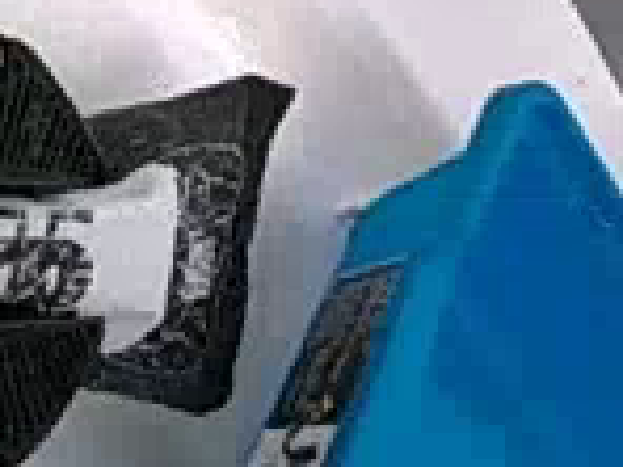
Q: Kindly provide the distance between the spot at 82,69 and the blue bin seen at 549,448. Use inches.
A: Somewhere around 10.6 in.
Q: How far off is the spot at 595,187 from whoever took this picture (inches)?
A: Somewhere near 12.2 in.
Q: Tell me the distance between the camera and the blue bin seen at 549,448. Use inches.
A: Roughly 16.0 in.
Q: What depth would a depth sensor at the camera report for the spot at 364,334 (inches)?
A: It's about 10.0 in away.
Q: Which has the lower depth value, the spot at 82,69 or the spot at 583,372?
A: The spot at 82,69 is nearer the lens.
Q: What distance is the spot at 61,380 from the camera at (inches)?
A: Roughly 6.3 in from the viewpoint.
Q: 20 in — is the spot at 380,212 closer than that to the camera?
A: Yes.
